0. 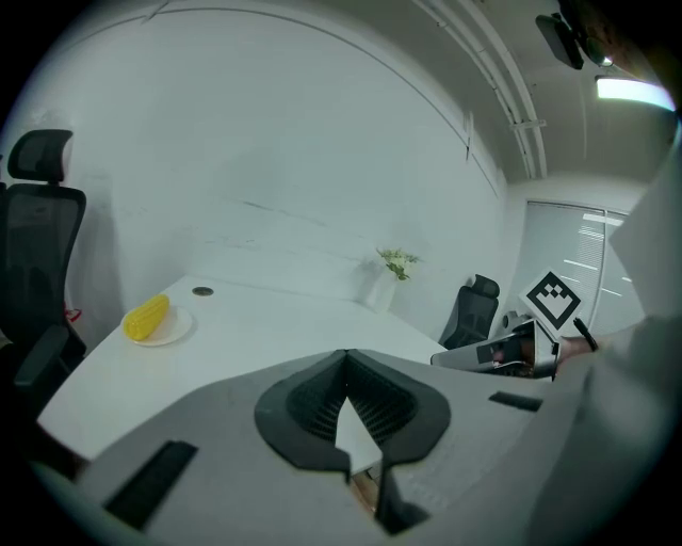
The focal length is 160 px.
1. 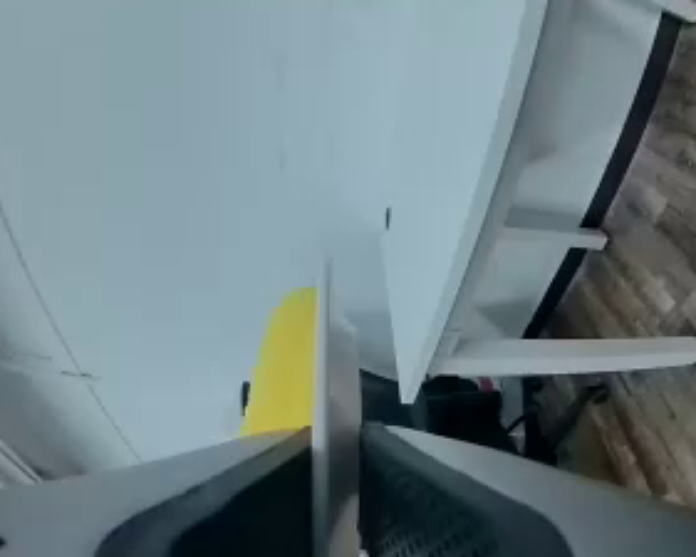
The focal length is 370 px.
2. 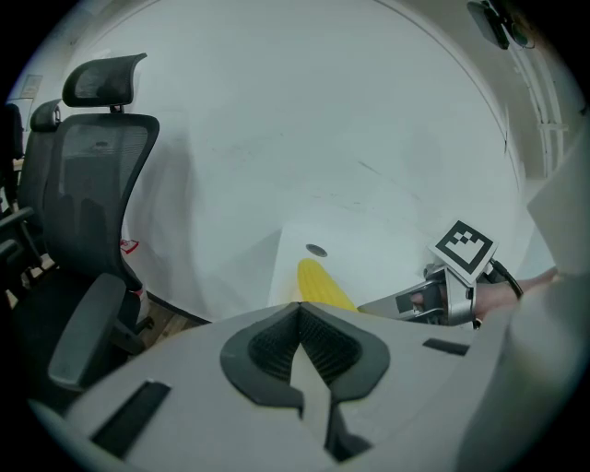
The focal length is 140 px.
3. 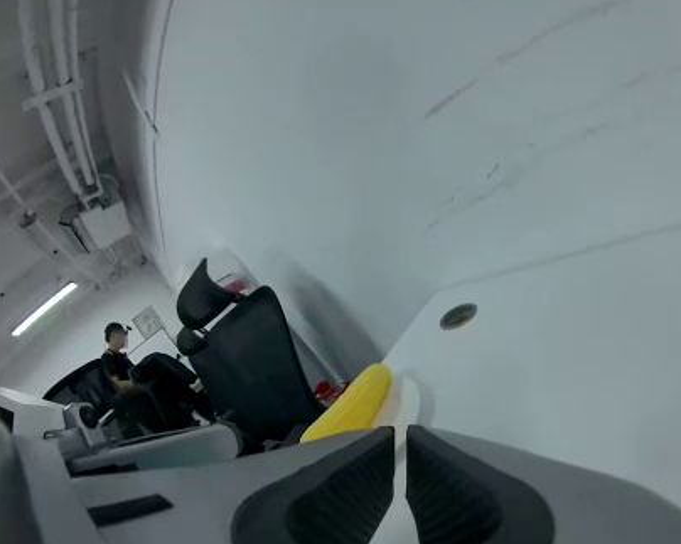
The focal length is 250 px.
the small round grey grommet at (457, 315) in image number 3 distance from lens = 15.3 inches
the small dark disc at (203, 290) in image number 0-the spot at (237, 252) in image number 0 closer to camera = The small dark disc at (203, 290) in image number 0
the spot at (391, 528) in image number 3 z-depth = 5.8 inches
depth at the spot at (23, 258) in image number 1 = 49.9 inches
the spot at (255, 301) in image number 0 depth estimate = 19.5 inches
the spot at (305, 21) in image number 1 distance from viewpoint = 31.3 inches
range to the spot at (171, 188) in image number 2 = 17.3 inches
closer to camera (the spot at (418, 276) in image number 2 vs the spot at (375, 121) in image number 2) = The spot at (375, 121) in image number 2
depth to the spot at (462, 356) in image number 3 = 11.5 inches
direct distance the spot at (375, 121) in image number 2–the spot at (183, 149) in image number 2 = 28.1 inches
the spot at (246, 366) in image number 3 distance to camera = 40.1 inches
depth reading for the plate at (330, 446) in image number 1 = 4.1 inches
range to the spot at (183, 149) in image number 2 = 15.4 inches
